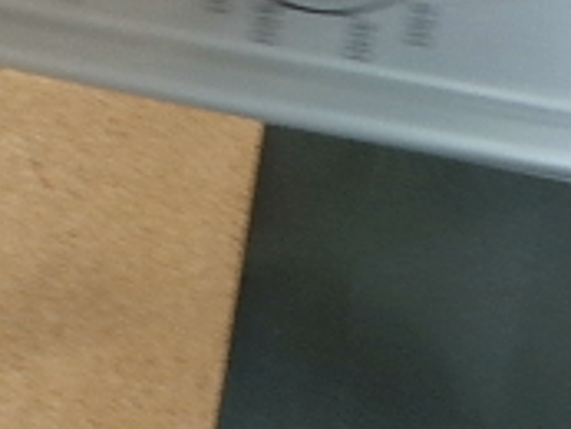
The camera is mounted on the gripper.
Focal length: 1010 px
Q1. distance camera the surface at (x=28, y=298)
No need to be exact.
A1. Approx. 0.39 meters.

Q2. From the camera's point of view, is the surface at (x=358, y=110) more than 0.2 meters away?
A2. Nope.

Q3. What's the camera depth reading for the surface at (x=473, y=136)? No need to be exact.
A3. Approx. 0.15 meters.

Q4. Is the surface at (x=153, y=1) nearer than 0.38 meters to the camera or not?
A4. Yep.

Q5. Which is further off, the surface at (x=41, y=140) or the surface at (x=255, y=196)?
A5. The surface at (x=255, y=196).

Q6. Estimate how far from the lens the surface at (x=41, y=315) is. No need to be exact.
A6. Approx. 0.40 meters.

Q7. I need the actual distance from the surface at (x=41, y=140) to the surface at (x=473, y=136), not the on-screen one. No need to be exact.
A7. Approx. 0.26 meters.

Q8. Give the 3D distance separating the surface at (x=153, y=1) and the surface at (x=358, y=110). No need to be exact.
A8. Approx. 0.04 meters.

